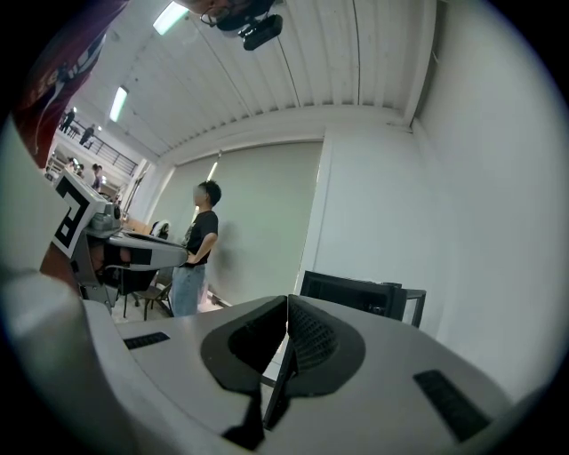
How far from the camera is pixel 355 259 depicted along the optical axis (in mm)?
906

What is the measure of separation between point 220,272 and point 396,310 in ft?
5.15

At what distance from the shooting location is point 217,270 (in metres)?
1.43

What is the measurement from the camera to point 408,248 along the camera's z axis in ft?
2.61

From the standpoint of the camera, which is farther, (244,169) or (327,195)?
(244,169)

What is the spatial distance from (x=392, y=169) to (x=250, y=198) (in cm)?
157.0

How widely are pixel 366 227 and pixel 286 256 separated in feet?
2.39

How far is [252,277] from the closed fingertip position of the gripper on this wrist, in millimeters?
1291

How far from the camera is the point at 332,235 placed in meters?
1.01

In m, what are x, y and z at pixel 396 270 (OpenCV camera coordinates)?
(0.796, 0.324, 0.788)

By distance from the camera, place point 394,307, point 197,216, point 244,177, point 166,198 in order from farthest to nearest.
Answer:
point 166,198 > point 244,177 > point 197,216 > point 394,307

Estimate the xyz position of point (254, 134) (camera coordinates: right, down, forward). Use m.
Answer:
(-0.490, -1.429, 1.836)

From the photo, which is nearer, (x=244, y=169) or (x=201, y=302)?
(x=201, y=302)

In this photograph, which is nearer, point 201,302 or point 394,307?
point 394,307

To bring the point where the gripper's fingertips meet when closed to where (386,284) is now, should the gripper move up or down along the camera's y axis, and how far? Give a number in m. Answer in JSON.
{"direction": "down", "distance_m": 0.186}

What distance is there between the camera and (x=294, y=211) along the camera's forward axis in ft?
4.41

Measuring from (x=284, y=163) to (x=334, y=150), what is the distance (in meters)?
0.63

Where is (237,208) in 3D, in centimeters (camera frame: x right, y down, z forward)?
(-60.1, -21.9, 161.1)

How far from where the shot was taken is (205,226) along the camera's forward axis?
0.97 metres

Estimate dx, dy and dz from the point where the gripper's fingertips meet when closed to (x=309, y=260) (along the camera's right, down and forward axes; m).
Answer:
(0.187, 0.212, 0.888)

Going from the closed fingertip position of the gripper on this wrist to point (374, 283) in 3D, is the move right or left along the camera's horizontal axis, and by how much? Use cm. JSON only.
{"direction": "right", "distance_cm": 36.5}

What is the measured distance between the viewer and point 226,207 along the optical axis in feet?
5.55

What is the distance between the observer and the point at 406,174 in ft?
3.16

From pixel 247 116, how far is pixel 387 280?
2.81 meters

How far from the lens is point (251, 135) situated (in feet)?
6.09

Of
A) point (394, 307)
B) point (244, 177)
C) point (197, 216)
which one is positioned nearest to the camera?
point (394, 307)

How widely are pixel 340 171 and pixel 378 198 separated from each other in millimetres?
430
